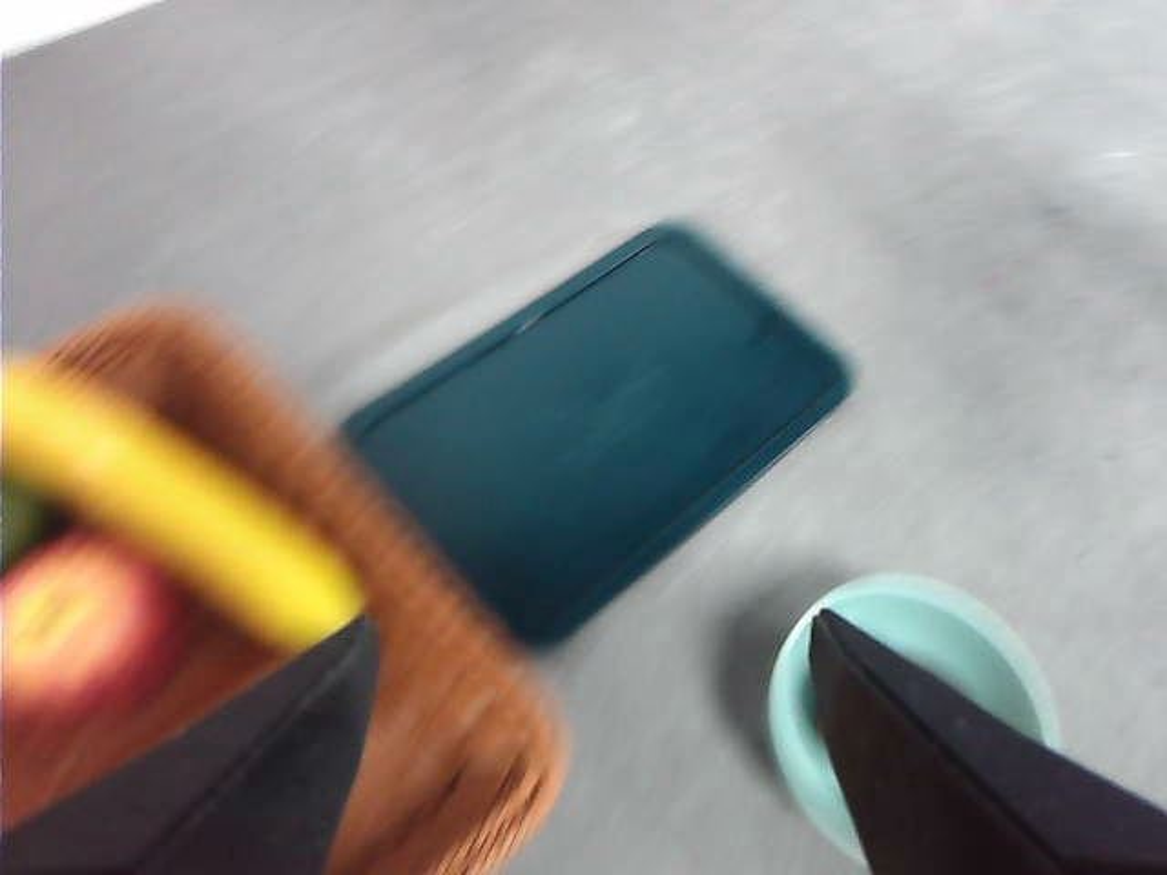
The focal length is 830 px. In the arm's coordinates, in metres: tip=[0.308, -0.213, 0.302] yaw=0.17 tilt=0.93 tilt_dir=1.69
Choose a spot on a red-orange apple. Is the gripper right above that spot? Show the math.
Red-orange apple: pixel (95, 627)
Where the gripper would land: (554, 853)
Offset right in the image ≈ -0.172 m
Offset up in the image ≈ 0.064 m
Image right, in the arm's axes = (cos(yaw), sin(yaw)) = (cos(0.17), sin(0.17)) = (0.986, 0.169)
Image up, in the arm's axes = (-sin(yaw), cos(yaw)) = (-0.169, 0.986)
Move = offset right · image right + offset up · image up = -0.172 · (0.986, 0.169) + 0.064 · (-0.169, 0.986) = (-0.180, 0.034) m
Goal = tip + move = (0.308, -0.213) + (-0.180, 0.034) = (0.128, -0.179) m
Length of the move = √((-0.180)² + 0.034²) = 0.183 m
Lined up (within 0.02 m)? 0.183 ≥ 0.02, so no
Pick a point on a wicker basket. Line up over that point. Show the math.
Wicker basket: pixel (460, 775)
Where the gripper would land: (554, 853)
Offset right in the image ≈ -0.041 m
Offset up in the image ≈ 0.027 m
Image right, in the arm's axes = (cos(yaw), sin(yaw)) = (cos(0.17), sin(0.17)) = (0.986, 0.169)
Image up, in the arm's axes = (-sin(yaw), cos(yaw)) = (-0.169, 0.986)
Move = offset right · image right + offset up · image up = -0.041 · (0.986, 0.169) + 0.027 · (-0.169, 0.986) = (-0.045, 0.020) m
Goal = tip + move = (0.308, -0.213) + (-0.045, 0.020) = (0.263, -0.193) m
Length of the move = √((-0.045)² + 0.020²) = 0.049 m
Lined up already (within 0.02 m)? 0.049 ≥ 0.02, so no
